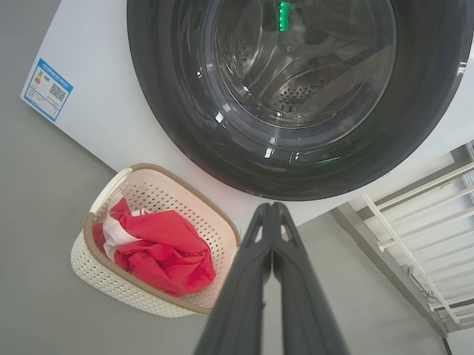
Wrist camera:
Is a gripper opening of 8 inches too small to fit around the small blue label? Yes or no?

No.

Please state how far the small blue label at (47, 93) has to travel left/right, up/down and forward/back, in directions relative to the camera, to get to the basket at (154, 190). In inches, please.

Right: 7.1 inches, then down: 7.8 inches, then forward: 3.5 inches.

